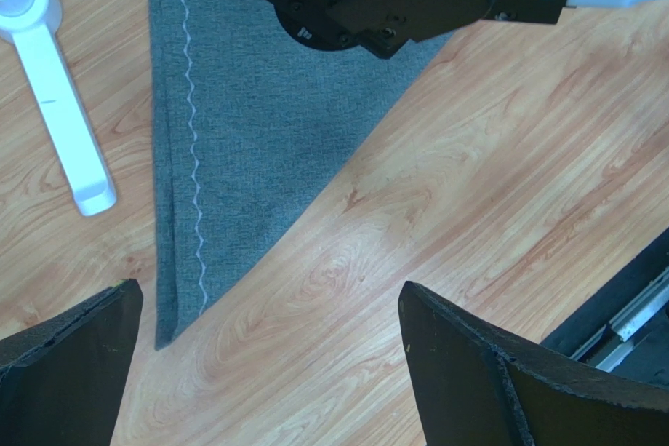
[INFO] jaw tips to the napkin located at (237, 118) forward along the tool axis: 25.3 centimetres
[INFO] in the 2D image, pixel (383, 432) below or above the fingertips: below
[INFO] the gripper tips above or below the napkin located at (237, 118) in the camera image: below
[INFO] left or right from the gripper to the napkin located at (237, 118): left
